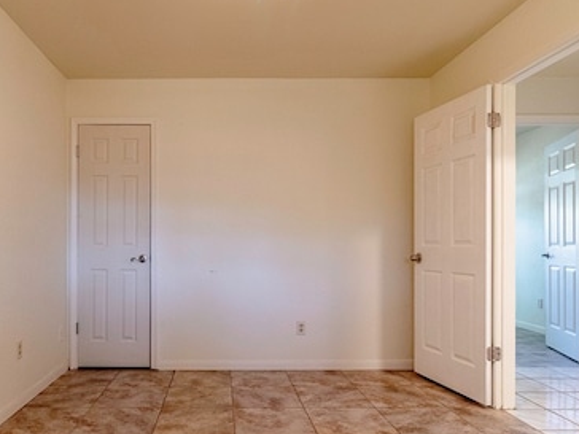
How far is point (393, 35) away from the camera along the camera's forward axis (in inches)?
112

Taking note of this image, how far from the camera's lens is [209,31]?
256 cm

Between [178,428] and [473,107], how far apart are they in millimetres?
2639

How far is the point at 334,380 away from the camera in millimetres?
3026

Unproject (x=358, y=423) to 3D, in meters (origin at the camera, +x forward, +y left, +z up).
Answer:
(2.26, -0.36, -1.17)

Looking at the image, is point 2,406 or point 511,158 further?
point 511,158

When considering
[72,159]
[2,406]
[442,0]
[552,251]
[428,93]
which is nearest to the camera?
[2,406]

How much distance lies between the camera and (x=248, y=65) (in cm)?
311

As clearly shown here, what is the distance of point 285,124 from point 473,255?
1.67 metres

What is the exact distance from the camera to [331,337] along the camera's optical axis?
3.33 meters

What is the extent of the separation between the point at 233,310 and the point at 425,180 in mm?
1764

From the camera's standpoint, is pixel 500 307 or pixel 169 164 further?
pixel 169 164

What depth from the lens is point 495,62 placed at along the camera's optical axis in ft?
9.35

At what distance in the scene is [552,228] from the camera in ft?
14.5

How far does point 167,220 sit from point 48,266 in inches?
38.2

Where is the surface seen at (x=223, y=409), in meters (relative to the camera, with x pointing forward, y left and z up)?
(2.32, 0.41, -1.18)

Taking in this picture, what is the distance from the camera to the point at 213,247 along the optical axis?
3.21m

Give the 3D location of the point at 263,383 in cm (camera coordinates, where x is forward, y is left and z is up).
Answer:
(285, 21, -123)

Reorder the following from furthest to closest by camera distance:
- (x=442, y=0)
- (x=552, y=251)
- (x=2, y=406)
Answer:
(x=552, y=251) > (x=442, y=0) > (x=2, y=406)

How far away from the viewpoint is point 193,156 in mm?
3235

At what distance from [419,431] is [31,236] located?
2582 mm

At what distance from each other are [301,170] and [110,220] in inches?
63.6
